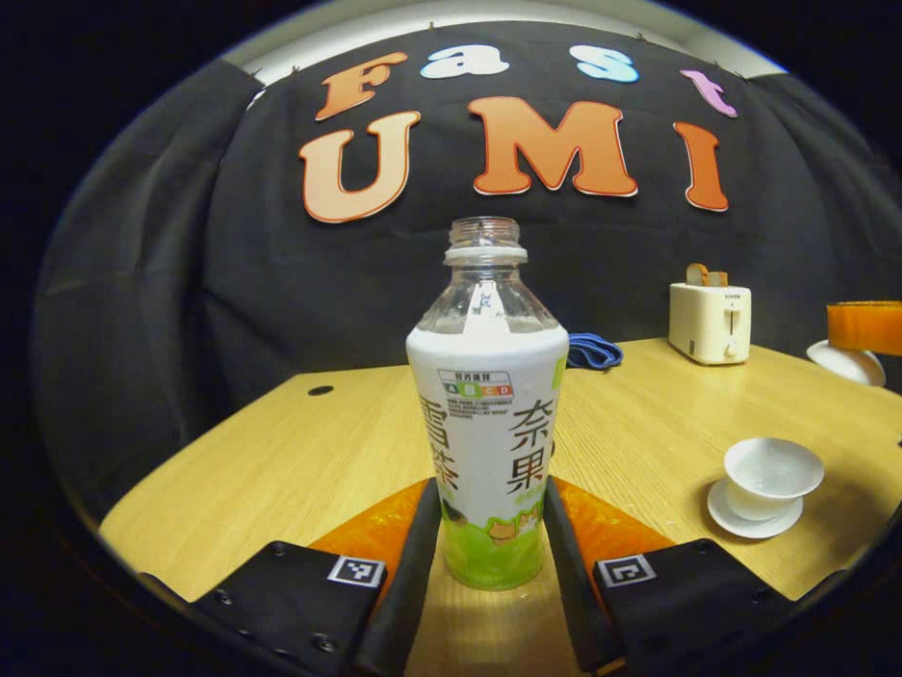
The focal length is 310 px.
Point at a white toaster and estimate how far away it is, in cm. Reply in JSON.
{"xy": [708, 309], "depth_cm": 44.8}
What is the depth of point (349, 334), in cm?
61.1
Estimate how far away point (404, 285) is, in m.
0.577
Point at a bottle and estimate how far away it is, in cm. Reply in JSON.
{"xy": [486, 340], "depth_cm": 8.7}
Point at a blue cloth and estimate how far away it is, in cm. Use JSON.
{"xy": [593, 352], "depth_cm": 56.0}
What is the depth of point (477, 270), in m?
0.098
